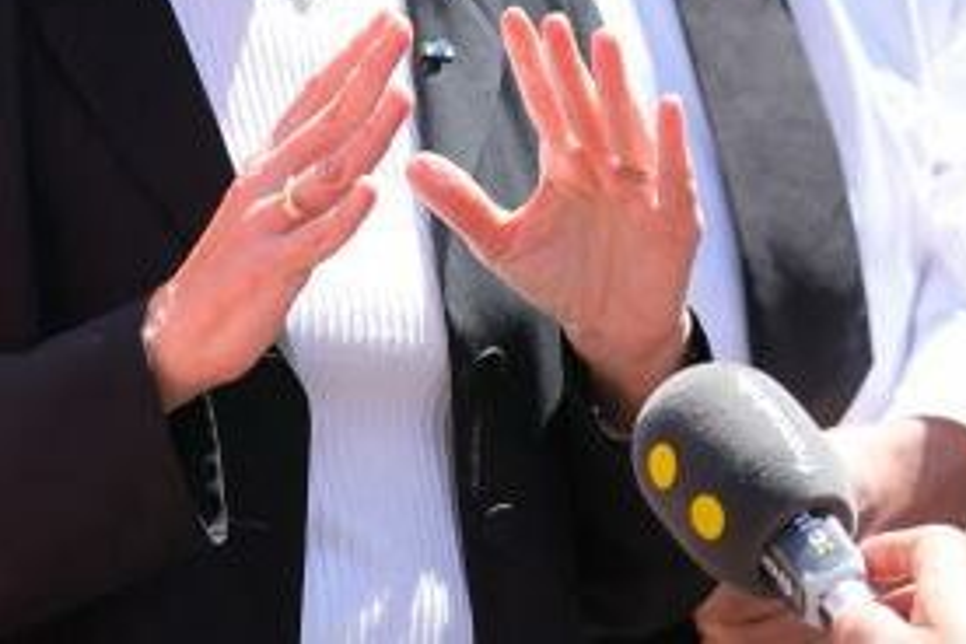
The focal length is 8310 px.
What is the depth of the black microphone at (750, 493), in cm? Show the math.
Edges: (668, 378), (842, 611)
Actual size parallel to the image plane: about 18.2 cm
Size in pixels = sqrt((842 - 668)^2 + (611 - 378)^2) = 291 px
Depth = focal length * actual size / size in pixels = 8310 * 18.2 / 291 = 519.7 cm
